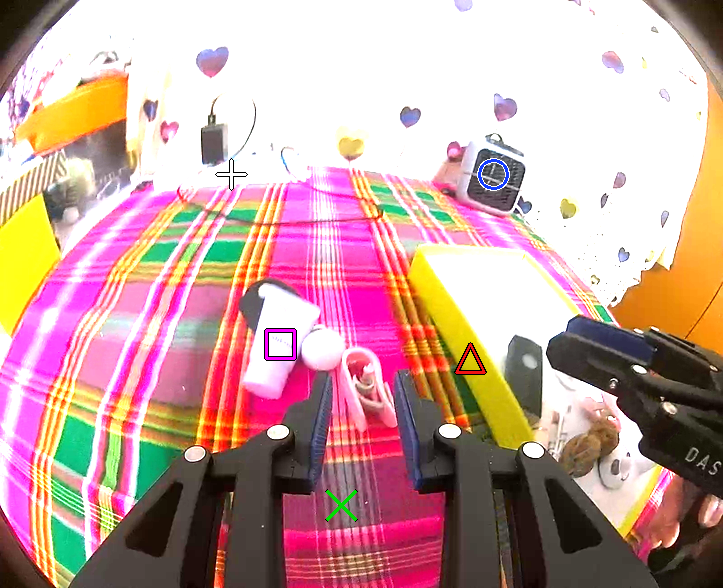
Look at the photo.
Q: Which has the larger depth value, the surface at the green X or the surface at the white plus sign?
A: surface at the white plus sign
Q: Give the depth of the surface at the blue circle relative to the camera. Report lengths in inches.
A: 15.3
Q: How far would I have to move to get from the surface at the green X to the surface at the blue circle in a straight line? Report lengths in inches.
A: 18.9
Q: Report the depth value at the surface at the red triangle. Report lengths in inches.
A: 6.7
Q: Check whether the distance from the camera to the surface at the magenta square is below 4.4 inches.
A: no
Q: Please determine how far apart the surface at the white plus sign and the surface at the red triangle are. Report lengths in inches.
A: 15.5
